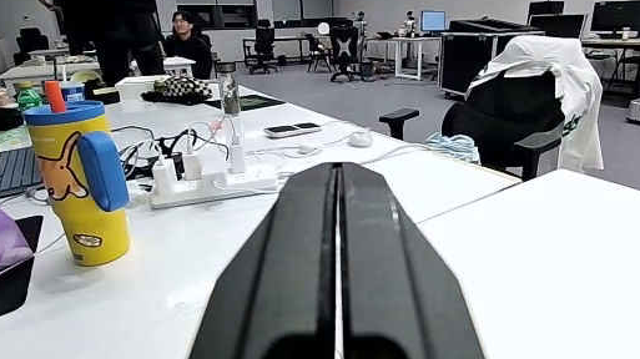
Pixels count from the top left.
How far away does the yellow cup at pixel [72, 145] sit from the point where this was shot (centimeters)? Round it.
About 46 cm.
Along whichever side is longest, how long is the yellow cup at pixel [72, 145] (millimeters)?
About 204 mm.
